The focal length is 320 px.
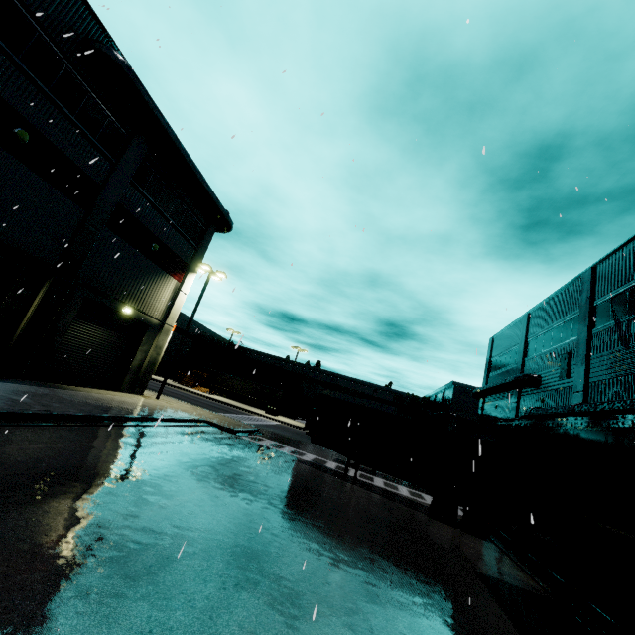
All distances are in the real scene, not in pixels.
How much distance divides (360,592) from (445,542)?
6339 millimetres

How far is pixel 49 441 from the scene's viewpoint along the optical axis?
8.24 metres

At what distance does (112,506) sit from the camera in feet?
19.4

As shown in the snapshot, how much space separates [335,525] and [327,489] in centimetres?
392

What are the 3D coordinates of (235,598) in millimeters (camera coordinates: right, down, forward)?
(-1143, 3928, 4434)

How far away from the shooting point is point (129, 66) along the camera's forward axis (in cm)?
1402

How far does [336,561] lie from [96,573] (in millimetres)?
4433

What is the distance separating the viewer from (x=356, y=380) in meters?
66.6

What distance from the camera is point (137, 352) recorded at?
65.9 ft

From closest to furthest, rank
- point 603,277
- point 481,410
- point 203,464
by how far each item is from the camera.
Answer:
1. point 203,464
2. point 603,277
3. point 481,410

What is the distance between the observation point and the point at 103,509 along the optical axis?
5.71 meters

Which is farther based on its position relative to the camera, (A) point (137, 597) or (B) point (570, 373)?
(B) point (570, 373)

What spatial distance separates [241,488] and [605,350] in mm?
18438

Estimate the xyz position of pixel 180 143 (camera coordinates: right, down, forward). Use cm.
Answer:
(-766, -971, 1770)

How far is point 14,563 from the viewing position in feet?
12.6

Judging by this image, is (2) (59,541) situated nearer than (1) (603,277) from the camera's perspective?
Yes

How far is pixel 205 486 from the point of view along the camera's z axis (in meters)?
8.51

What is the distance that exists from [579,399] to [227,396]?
146ft

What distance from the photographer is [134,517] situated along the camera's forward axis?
577 cm

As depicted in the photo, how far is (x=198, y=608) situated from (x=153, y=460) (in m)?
6.21

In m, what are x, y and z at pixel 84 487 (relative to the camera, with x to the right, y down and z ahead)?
(-4.62, 3.38, 6.31)

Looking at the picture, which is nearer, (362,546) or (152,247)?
(362,546)

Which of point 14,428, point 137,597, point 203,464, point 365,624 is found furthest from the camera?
point 203,464
